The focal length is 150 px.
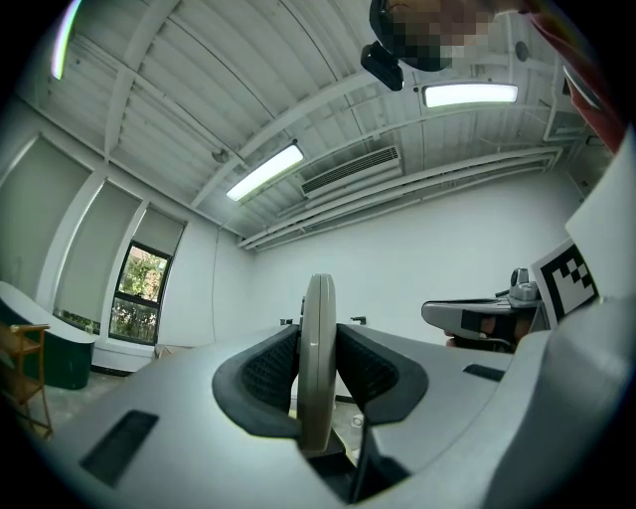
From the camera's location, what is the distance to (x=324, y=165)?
6.791ft

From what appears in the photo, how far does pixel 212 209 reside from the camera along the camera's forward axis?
269.9cm

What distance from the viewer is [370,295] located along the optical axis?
6.592 feet

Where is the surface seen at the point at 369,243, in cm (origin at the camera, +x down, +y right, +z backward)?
(-15.7, 83.0, -232.7)

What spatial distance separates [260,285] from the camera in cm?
323.9

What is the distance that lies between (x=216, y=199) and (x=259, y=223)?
108.0 centimetres

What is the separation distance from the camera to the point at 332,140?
1.709m

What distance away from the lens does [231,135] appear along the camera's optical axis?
151.9 cm

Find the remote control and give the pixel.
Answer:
(319, 323)

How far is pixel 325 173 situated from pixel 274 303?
248.7cm

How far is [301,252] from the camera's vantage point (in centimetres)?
298.7

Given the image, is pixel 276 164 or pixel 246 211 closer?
pixel 276 164

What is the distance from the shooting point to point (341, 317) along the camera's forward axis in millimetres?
2084

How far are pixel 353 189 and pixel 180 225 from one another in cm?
338.0

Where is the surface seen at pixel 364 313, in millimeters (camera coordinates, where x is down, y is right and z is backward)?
(842, 650, -1950)

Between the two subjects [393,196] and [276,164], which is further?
[393,196]

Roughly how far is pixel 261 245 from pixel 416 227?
332.2 centimetres

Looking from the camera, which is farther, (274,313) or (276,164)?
(274,313)
